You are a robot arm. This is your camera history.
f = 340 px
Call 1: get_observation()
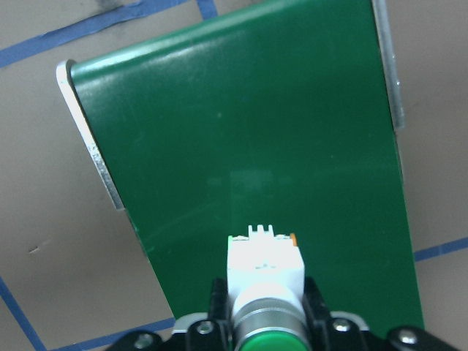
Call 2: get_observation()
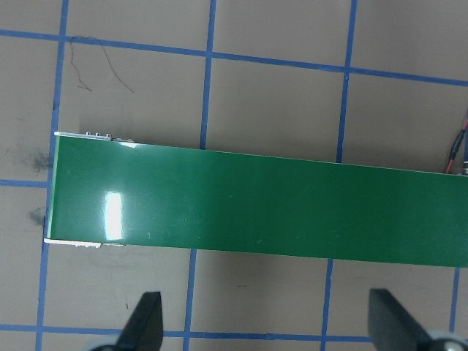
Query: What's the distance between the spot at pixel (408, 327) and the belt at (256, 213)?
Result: They're about 0.400 meters apart.
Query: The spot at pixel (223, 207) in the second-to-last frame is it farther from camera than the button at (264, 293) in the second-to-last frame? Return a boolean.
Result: true
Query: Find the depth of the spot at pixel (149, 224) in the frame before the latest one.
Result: It's 0.190 meters away.
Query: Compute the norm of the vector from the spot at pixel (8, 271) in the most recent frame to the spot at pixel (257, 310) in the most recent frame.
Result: Around 0.416 meters.
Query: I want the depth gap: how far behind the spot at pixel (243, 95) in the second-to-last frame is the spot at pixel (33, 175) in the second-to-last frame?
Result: About 0.087 meters further away.
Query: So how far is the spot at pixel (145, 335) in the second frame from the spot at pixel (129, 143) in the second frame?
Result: Somewhere around 0.410 meters.
